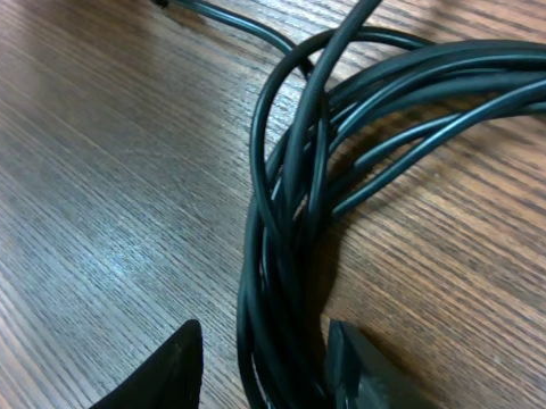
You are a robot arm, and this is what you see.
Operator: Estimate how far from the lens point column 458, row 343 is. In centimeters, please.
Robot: Somewhere near 8.8 centimeters.
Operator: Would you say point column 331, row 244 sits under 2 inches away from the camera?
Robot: No
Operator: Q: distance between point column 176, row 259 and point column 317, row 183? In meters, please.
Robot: Just about 0.058 meters.
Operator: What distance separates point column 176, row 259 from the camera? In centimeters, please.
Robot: 12.2 centimeters.
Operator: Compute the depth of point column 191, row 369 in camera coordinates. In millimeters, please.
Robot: Approximately 82 millimeters.
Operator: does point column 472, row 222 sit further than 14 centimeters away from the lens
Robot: No
